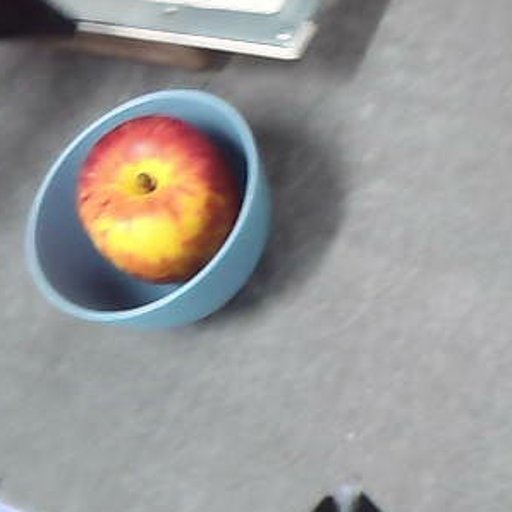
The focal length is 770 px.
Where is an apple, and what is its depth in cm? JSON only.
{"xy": [157, 200], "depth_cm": 34.8}
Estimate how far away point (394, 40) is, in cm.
41.5
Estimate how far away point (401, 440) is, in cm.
33.8
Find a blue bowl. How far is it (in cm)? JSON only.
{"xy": [78, 280], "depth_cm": 37.6}
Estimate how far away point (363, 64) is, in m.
0.416
